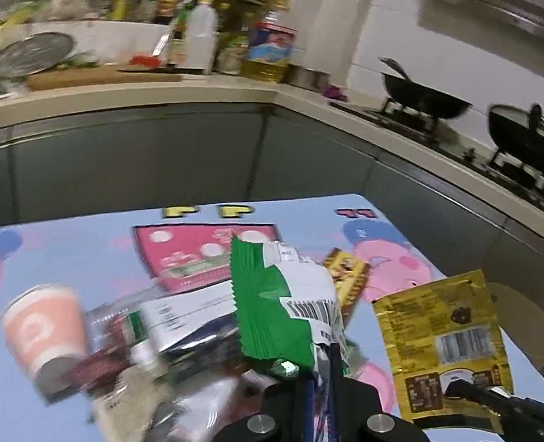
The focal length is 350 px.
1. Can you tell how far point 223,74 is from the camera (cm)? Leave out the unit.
115.1
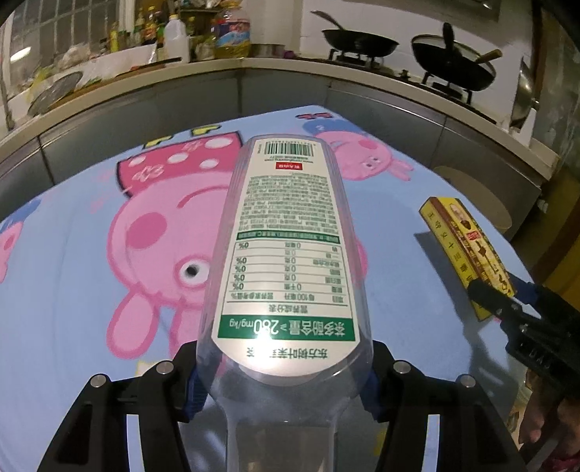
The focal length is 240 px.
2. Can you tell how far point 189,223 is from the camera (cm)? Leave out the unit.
21.2
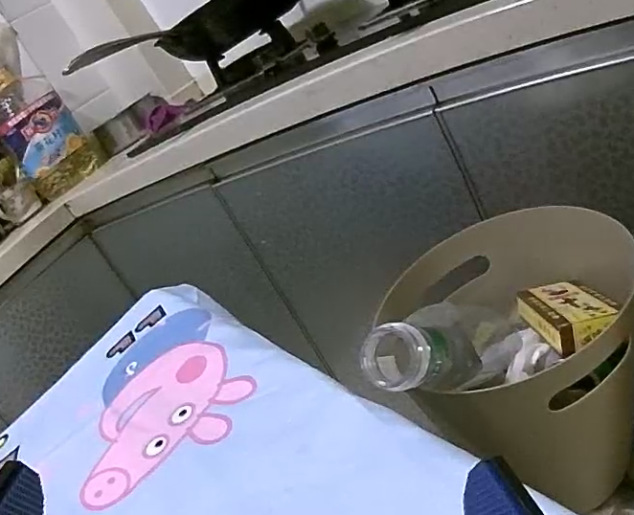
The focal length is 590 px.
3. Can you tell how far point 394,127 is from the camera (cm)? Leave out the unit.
65.5
